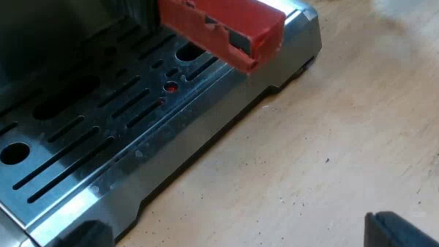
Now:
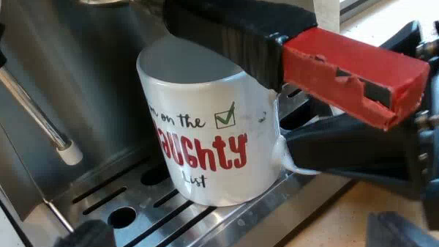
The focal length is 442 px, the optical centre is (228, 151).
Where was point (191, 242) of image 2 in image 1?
[89, 175]
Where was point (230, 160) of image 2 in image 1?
moved
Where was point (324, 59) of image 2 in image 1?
[194, 5]
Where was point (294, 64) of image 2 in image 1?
[168, 8]
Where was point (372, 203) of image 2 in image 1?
[263, 128]
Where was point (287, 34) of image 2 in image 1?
out of view
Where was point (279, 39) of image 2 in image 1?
out of view
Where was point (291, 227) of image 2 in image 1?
[188, 155]
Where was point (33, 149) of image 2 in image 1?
out of view
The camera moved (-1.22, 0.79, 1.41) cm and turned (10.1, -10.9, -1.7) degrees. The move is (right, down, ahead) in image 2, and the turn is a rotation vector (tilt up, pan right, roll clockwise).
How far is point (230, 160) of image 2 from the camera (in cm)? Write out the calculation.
In image 1: it moved, so can't triangulate
Depth: about 26.9 cm
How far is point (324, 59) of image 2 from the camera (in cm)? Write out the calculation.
In image 1: (194, 5)
Lens distortion: small
Corrected for the turn = (194, 5) rotated by (-10.1, 10.9, 1.7) degrees = (281, 88)
Disparity in x = 281 - 324 = -43 px
Pixels from centre = 281 - 228 = 53 px
Depth = (focal length * move right - pixels from centre * move ahead) / disparity = (442 * (-1.22) - 53 * 1.41) / (-43) = (-539.24 - 74.73) / (-43) = -613.97 / (-43) = 14.3 cm
